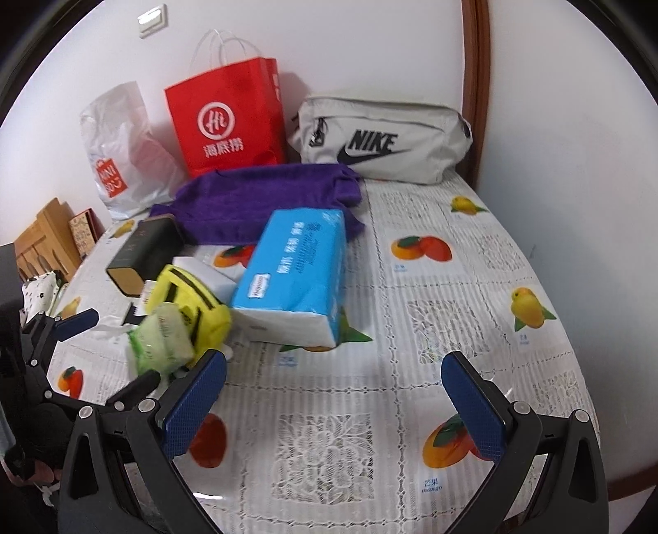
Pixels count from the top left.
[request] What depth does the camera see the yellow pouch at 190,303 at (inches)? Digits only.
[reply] 8.0
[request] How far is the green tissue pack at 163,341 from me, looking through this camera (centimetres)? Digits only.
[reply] 16.5
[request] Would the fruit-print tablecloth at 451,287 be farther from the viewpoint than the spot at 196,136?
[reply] No.
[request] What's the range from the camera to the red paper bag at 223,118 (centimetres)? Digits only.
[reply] 40.3
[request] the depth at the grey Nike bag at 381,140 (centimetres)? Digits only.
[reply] 41.8
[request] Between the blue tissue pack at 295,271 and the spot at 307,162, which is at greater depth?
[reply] spot at 307,162
